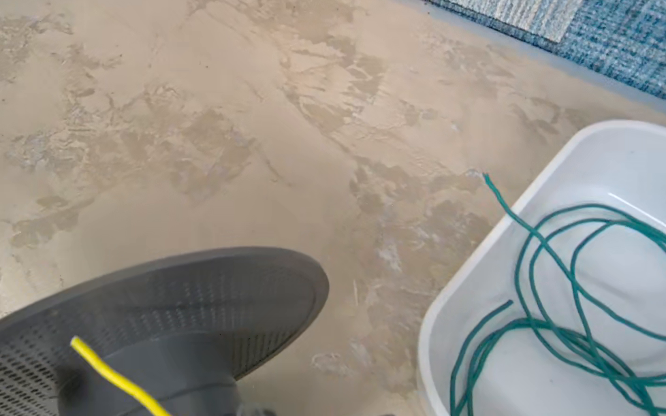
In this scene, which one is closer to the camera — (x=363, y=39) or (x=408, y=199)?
(x=408, y=199)

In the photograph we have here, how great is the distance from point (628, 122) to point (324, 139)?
8.40 inches

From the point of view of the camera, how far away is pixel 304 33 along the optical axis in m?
0.476

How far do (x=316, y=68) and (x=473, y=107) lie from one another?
0.147m

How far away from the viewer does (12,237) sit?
0.350m

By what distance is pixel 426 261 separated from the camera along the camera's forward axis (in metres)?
0.365

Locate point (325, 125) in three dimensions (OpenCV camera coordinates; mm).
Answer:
(-10, -70, 420)

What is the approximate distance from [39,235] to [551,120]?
0.447m

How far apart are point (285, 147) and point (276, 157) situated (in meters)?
0.013

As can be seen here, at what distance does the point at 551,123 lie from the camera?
0.432 m

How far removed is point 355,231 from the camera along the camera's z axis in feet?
1.223

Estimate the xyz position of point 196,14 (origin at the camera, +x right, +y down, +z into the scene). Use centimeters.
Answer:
(-15.3, -20.2, 48.4)

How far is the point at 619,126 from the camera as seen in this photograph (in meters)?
0.348

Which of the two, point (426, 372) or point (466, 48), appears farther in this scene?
point (466, 48)

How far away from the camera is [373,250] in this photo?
366 millimetres

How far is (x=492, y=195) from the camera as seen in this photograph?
395 mm

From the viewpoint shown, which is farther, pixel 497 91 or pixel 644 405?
pixel 497 91
